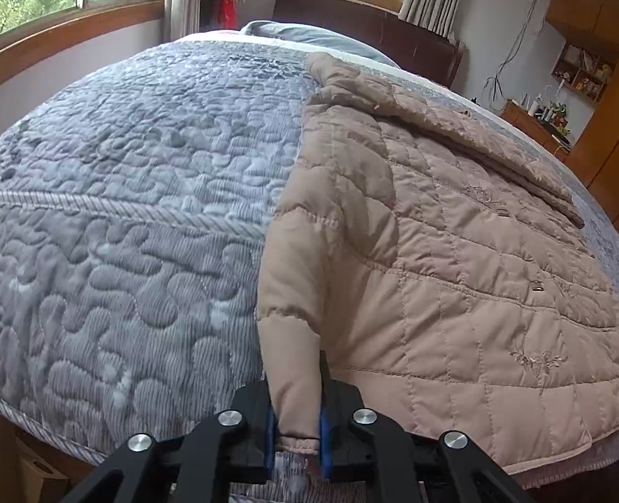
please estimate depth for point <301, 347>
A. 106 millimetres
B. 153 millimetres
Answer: A
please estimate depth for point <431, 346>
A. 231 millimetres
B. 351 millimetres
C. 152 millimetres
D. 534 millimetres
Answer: C
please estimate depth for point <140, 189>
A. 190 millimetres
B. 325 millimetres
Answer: A
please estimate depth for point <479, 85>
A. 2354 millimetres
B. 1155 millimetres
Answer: A
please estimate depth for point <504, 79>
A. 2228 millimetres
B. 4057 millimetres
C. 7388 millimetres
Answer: A
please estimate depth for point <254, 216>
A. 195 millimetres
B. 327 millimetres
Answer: A
